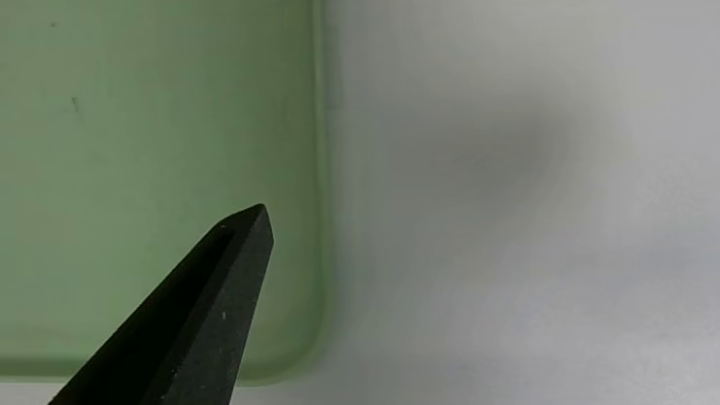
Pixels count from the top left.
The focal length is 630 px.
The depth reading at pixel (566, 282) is 24 cm.
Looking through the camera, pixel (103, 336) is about 28 cm away.
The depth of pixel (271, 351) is 27 cm.
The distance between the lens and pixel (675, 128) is 23 cm.
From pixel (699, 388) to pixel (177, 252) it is 22 cm.
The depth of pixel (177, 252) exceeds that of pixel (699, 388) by 5 cm.
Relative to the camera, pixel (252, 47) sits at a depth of 27 cm.
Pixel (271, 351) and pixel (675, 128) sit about 19 cm from each other.
